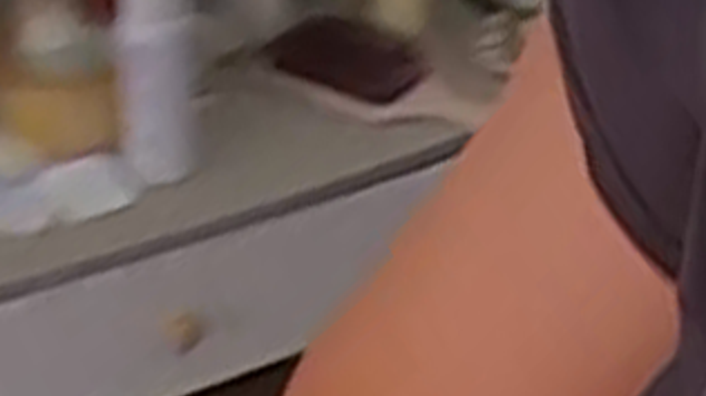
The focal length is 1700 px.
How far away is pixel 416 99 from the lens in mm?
1180

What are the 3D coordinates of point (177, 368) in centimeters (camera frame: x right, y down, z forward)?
(-11.3, 10.9, 110.8)

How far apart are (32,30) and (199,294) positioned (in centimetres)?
20.3

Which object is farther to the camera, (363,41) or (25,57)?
(363,41)

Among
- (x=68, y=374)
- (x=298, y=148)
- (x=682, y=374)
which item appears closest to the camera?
(x=682, y=374)

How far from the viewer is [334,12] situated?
49.51 inches

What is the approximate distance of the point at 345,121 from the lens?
3.823ft

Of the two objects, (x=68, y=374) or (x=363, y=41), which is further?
(x=363, y=41)

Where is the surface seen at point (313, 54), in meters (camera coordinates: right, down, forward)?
(-0.028, -0.103, 1.229)

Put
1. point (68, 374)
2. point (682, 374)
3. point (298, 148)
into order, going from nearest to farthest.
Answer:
1. point (682, 374)
2. point (68, 374)
3. point (298, 148)

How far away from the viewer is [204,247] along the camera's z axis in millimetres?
1091

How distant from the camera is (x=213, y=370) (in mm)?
1126

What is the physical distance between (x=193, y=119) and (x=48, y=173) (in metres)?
0.10

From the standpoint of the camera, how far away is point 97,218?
1.07 metres

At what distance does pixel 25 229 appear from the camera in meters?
1.05

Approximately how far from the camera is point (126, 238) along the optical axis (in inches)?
42.01

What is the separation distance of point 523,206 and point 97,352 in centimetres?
76.6

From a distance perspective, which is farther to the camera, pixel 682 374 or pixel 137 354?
pixel 137 354

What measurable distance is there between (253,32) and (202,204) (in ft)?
0.49

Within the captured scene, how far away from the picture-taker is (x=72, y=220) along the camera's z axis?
106.7 cm

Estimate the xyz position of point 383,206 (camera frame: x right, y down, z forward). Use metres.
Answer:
(0.021, 0.006, 1.158)

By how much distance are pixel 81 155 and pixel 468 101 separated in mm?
275

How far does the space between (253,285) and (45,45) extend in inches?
8.12
